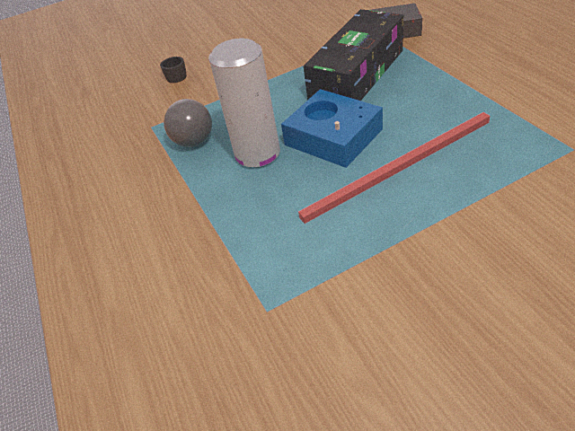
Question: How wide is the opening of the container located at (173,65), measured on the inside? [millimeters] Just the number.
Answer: 28

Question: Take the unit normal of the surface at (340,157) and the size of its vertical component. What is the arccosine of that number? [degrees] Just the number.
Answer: 90

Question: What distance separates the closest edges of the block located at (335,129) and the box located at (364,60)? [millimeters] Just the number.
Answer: 10

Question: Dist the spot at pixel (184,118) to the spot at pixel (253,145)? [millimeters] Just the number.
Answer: 93

